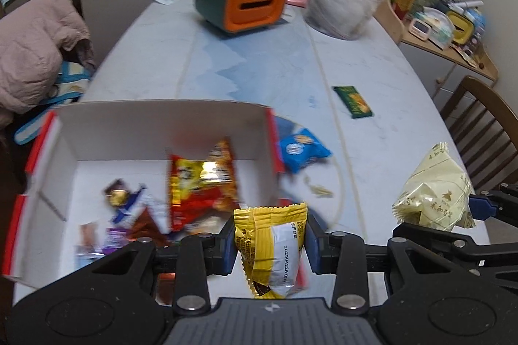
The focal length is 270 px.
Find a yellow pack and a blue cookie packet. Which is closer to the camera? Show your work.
Yellow pack: pixel (269, 235), depth: about 11.9 cm
Blue cookie packet: pixel (301, 148), depth: about 38.8 cm
Compare the depths: 11.9 < 38.8
Closer to the camera: yellow pack
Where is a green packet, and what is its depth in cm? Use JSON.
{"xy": [348, 94], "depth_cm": 52.3}
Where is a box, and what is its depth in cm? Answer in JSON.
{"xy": [89, 145], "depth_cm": 31.2}
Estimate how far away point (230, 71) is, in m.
0.511
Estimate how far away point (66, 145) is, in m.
0.288
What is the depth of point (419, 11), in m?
0.833
